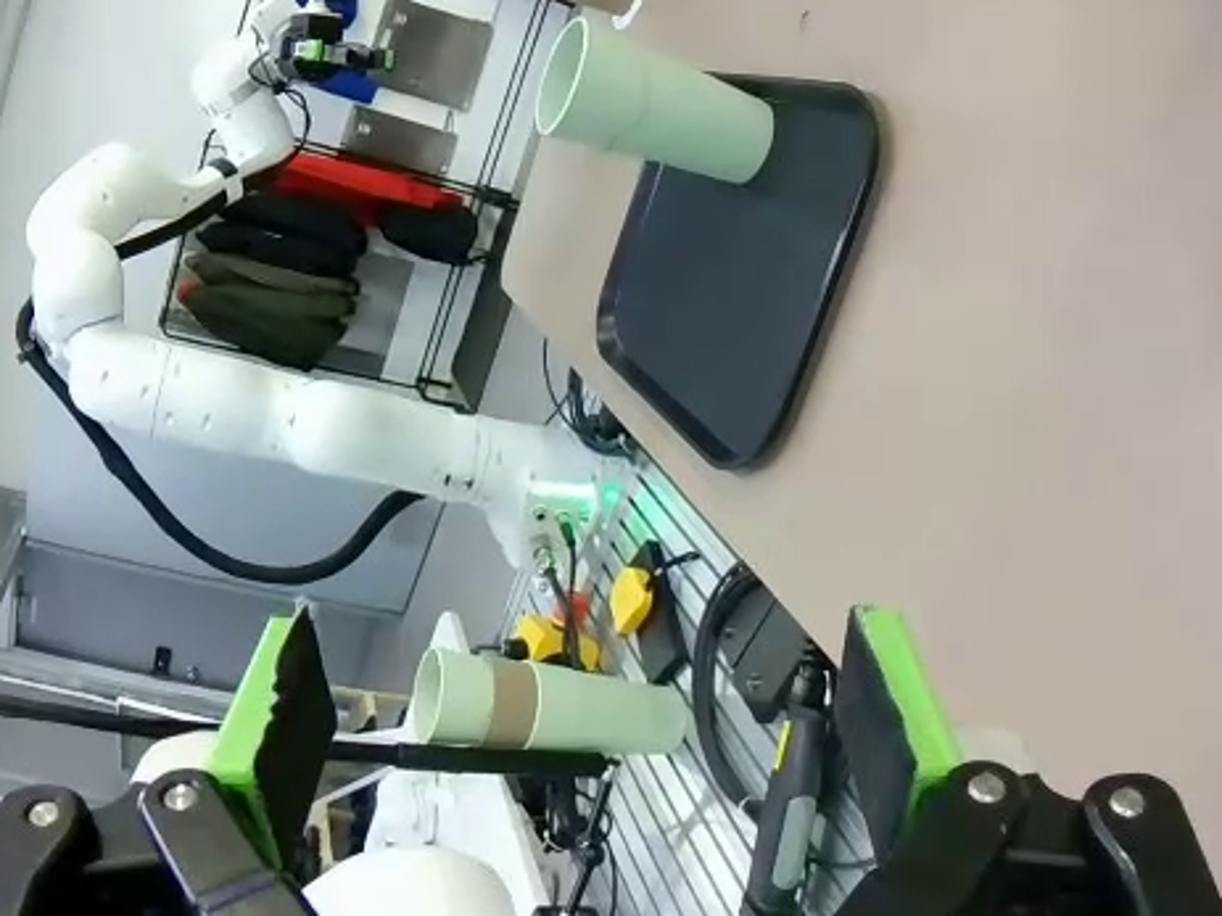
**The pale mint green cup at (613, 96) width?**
Approximately 0.070 metres.

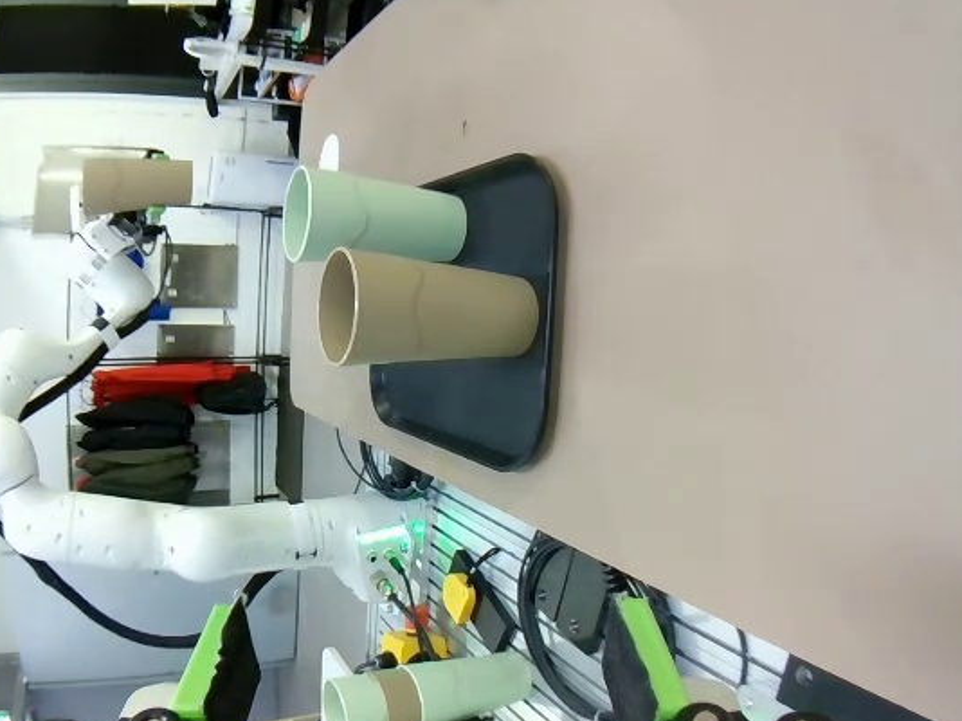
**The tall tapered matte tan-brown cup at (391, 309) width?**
Approximately 0.071 metres.

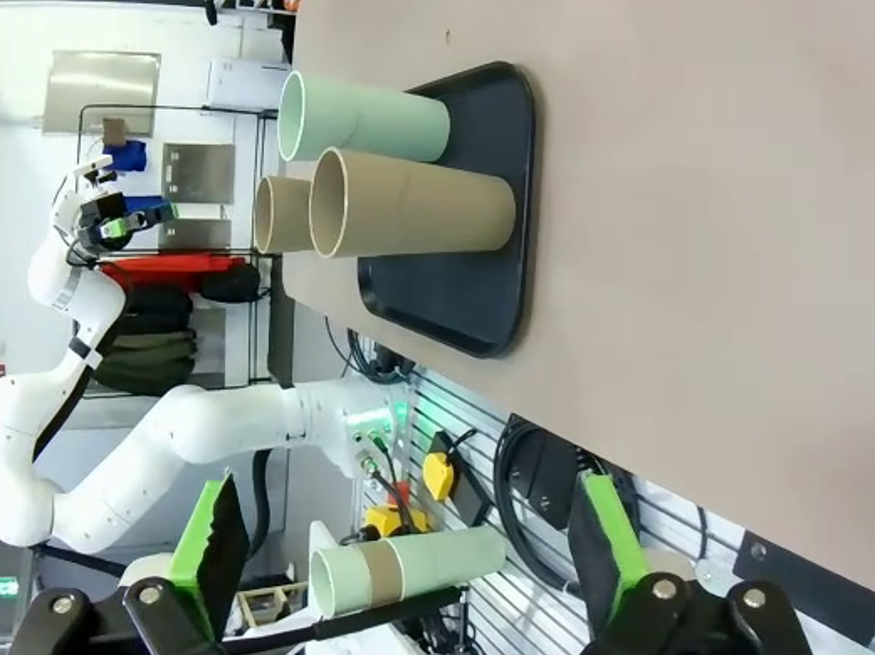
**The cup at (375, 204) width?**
Approximately 0.071 metres.

